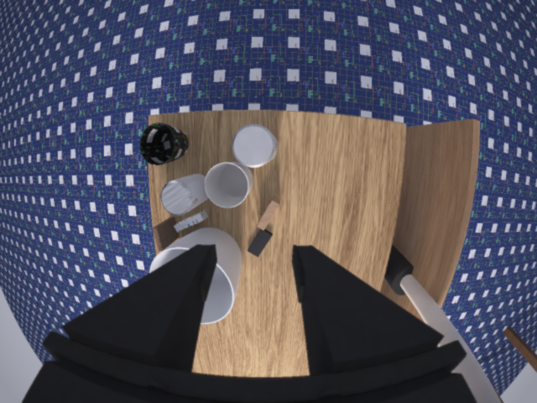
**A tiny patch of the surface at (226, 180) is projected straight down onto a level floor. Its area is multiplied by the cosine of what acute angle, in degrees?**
0°

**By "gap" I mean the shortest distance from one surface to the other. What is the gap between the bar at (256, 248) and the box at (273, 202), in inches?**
0.5 inches

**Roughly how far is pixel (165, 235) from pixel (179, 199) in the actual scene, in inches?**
5.4 inches

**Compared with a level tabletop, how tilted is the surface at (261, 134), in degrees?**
1°

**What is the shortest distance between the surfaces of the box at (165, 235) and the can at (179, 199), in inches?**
2.6 inches

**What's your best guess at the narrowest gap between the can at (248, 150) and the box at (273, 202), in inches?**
2.8 inches

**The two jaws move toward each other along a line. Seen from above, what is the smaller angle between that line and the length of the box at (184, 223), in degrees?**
25°

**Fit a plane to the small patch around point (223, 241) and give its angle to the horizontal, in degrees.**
83°

